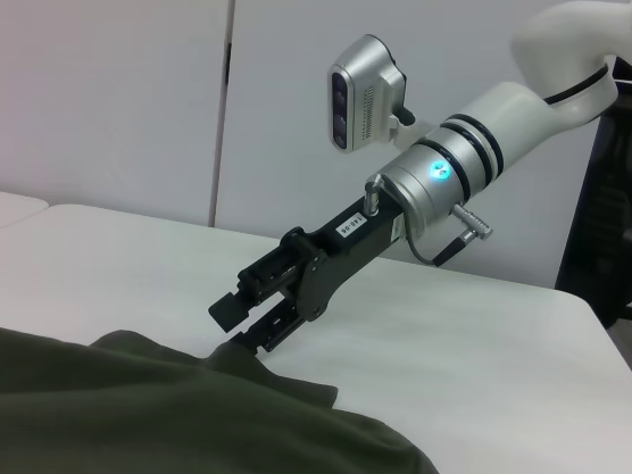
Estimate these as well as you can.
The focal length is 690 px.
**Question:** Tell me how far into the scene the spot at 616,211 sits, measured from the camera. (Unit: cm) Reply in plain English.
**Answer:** In camera coordinates, the spot at 616,211 has a depth of 193.4 centimeters.

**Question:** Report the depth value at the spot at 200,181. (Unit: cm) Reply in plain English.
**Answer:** From the viewpoint of this photo, the spot at 200,181 is 79.0 centimeters away.

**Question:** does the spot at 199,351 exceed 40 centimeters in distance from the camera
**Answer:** Yes

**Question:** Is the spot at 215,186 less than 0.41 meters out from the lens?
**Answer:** No

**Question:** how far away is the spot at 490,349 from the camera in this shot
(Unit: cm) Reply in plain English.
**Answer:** The distance between the lens and the spot at 490,349 is 57.3 centimeters.

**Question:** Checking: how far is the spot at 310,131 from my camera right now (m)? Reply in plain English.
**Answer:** Looking through the camera, the spot at 310,131 is about 0.761 meters away.

